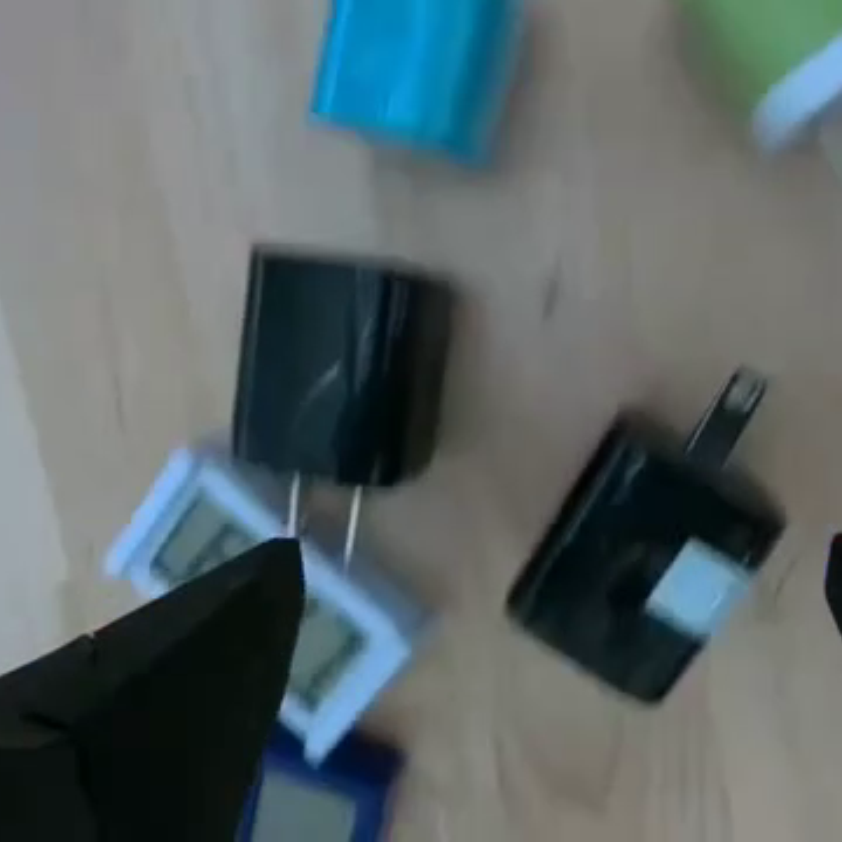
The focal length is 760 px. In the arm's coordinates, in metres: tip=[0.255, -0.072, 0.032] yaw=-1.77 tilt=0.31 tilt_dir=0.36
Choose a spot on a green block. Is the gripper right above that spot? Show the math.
Green block: pixel (803, 54)
Where the gripper would land: (570, 536)
Error right in the image ≈ 0.034 m
Error up in the image ≈ 0.073 m
Image right, in the arm's axes = (cos(yaw), sin(yaw)) = (cos(-1.77), sin(-1.77)) = (-0.198, -0.980)
Image up, in the arm's axes = (-sin(yaw), cos(yaw)) = (0.980, -0.198)
Move = error right · image right + error up · image up = 0.034 · (-0.198, -0.980) + 0.073 · (0.980, -0.198) = (0.065, -0.048) m
New position = tip + move = (0.255, -0.072) + (0.065, -0.048) = (0.320, -0.120) m
Length of the move = √(0.065² + (-0.048)²) = 0.081 m
Lined up (within 0.02 m)? 0.081 ≥ 0.02, so no
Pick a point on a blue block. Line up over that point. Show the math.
Blue block: pixel (417, 68)
Where the gripper would land: (570, 536)
Error right in the image ≈ -0.025 m
Error up in the image ≈ 0.075 m
Image right, in the arm's axes = (cos(yaw), sin(yaw)) = (cos(-1.77), sin(-1.77)) = (-0.198, -0.980)
Image up, in the arm's axes = (-sin(yaw), cos(yaw)) = (0.980, -0.198)
Move = error right · image right + error up · image up = -0.025 · (-0.198, -0.980) + 0.075 · (0.980, -0.198) = (0.078, 0.010) m
New position = tip + move = (0.255, -0.072) + (0.078, 0.010) = (0.333, -0.062) m
Length of the move = √(0.078² + 0.010²) = 0.079 m
Already lined up (within 0.02 m)? 0.079 ≥ 0.02, so no
